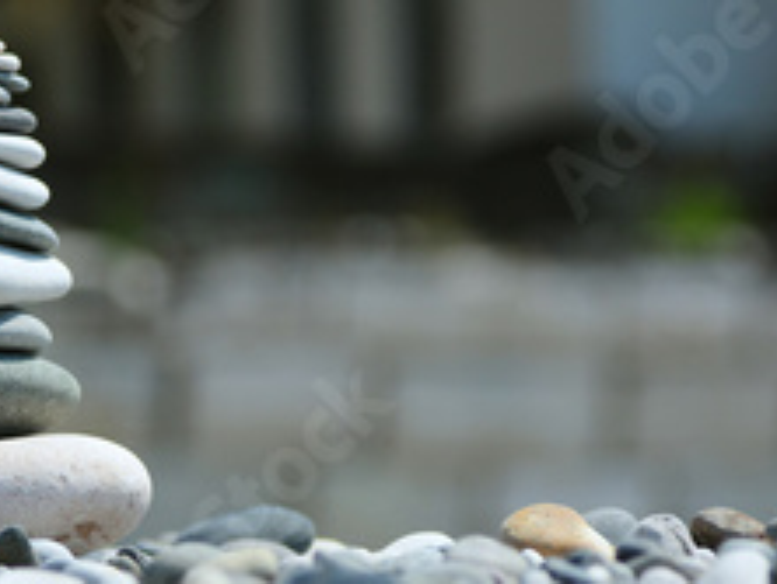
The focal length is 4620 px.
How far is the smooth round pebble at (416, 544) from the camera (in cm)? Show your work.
Opposite edges: (379, 551), (453, 539)
Real span: about 3.0 cm
Apparent span = sqrt((453 - 379)^2 + (551 - 539)^2) = 75 px
Distance = focal length * real span / apparent span = 4620 * 3.0 / 75 = 184.8 cm
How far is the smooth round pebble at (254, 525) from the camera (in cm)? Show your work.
Opposite edges: (182, 530), (313, 540)
Real span: about 5.2 cm
Apparent span = sqrt((313 - 182)^2 + (540 - 530)^2) = 131 px
Distance = focal length * real span / apparent span = 4620 * 5.2 / 131 = 183.4 cm
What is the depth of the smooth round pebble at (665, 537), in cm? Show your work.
Opposite edges: (637, 522), (697, 544)
Real span: about 2.5 cm
Apparent span = sqrt((697 - 637)^2 + (544 - 522)^2) = 64 px
Distance = focal length * real span / apparent span = 4620 * 2.5 / 64 = 180.5 cm
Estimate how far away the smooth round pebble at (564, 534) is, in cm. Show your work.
Opposite edges: (503, 537), (612, 544)
Real span: about 4.2 cm
Apparent span = sqrt((612 - 503)^2 + (544 - 537)^2) = 109 px
Distance = focal length * real span / apparent span = 4620 * 4.2 / 109 = 178.0 cm
